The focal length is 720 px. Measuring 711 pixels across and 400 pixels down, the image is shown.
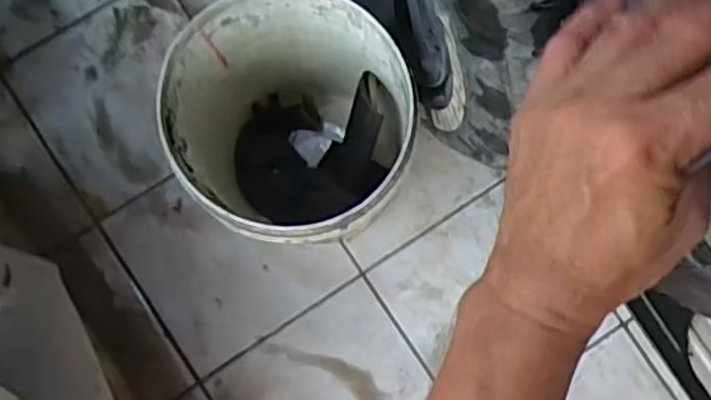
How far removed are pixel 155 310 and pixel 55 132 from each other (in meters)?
0.375

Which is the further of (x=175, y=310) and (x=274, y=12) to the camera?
(x=175, y=310)

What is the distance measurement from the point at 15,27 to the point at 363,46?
77.9cm

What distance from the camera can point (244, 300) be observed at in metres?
1.224

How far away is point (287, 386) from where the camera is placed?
117.0 centimetres

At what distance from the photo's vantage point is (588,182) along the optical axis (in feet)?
0.869

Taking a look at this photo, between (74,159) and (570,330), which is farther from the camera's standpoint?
(74,159)

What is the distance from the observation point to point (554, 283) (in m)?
0.279

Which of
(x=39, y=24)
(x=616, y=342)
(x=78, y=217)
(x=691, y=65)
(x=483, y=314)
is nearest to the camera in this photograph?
(x=691, y=65)

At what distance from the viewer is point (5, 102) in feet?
4.584

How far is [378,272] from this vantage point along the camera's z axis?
1215mm

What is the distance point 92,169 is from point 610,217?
1.180 meters

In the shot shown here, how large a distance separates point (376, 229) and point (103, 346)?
462mm

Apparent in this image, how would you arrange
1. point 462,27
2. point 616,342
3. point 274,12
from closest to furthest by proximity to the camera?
point 462,27, point 274,12, point 616,342

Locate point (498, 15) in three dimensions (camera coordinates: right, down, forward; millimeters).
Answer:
(123, -157, 618)

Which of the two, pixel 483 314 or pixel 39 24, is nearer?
pixel 483 314

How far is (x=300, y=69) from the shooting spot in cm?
120.1

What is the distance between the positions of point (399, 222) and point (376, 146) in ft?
0.615

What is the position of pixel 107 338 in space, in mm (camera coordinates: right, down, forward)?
(-383, 217, 1155)

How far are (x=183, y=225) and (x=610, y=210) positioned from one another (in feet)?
3.492

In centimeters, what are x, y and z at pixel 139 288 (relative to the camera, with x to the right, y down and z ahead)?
(-35.6, 15.0, 123.3)

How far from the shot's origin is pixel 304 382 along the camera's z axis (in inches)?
45.93

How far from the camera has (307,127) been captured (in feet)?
4.122
